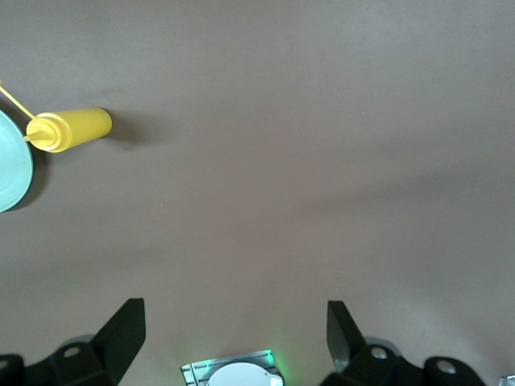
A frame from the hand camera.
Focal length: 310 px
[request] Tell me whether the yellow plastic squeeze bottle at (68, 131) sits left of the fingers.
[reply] yes
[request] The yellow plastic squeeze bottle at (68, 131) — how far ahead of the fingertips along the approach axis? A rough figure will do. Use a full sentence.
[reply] The yellow plastic squeeze bottle at (68, 131) lies ahead of the gripper tips, along the gripper axis, by 23 cm.
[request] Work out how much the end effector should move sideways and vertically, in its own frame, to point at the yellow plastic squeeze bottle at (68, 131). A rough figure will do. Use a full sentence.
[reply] To line the gripper up with the yellow plastic squeeze bottle at (68, 131) in its own frame, it should move 22 cm left and 11 cm up.
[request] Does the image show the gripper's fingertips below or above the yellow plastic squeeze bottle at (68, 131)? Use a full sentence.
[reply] In the image, the gripper's fingertips are below the yellow plastic squeeze bottle at (68, 131).
